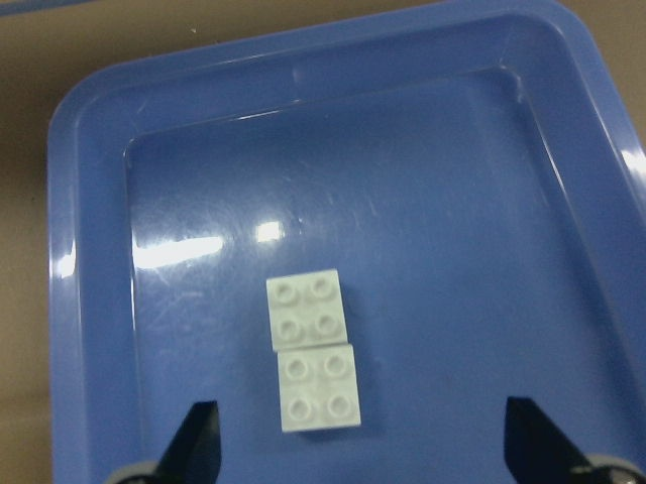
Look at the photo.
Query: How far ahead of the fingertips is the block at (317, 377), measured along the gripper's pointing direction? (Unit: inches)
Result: Still 1.3 in.
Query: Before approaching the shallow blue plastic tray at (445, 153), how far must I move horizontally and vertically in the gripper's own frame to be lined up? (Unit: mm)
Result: Shift 50 mm right and 94 mm up.
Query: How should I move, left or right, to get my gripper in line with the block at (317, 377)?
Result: Pretty sure it's left.
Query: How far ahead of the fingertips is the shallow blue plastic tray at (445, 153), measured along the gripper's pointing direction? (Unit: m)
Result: 0.094 m in the pointing direction.
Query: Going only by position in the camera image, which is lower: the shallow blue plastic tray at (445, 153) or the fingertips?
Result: In the camera image, the fingertips appear lower than the shallow blue plastic tray at (445, 153).
